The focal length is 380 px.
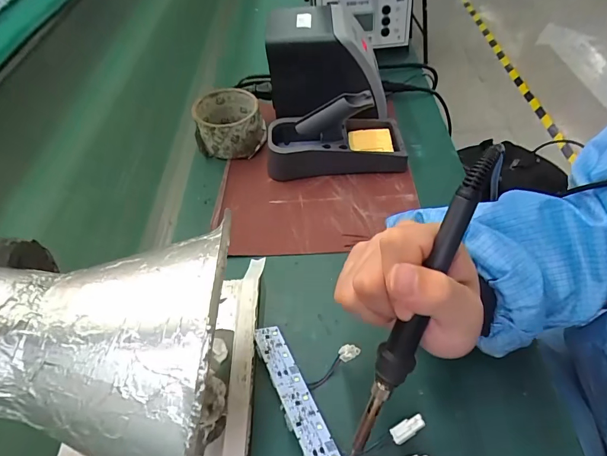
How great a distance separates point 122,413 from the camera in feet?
0.559

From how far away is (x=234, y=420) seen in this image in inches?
11.76

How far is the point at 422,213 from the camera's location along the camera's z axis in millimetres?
304

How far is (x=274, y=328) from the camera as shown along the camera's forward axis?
343 mm

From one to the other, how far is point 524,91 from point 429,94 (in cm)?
165.6

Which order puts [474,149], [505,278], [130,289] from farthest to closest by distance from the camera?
[474,149] → [505,278] → [130,289]

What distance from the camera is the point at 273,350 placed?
1.067 ft

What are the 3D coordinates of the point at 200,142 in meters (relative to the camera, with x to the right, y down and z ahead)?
(-0.133, -0.111, 0.509)

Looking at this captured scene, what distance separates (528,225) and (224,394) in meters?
0.286

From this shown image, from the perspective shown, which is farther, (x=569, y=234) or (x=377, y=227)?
(x=377, y=227)

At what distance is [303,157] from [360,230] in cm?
11.1

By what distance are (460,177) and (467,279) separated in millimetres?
280

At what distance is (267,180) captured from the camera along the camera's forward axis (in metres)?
0.477

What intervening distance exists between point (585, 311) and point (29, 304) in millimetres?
400

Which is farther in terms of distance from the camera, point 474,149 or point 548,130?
point 548,130

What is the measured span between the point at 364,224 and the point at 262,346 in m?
0.179

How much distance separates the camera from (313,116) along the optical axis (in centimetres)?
44.8

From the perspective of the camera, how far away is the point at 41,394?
0.595 ft

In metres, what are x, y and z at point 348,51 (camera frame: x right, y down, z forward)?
(0.057, -0.220, 0.474)

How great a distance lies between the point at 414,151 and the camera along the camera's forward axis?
1.631 feet

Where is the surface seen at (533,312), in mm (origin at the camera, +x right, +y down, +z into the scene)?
(158, 58, 251)

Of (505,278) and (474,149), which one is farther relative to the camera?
(474,149)

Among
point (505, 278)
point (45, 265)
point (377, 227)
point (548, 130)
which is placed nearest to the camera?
point (505, 278)
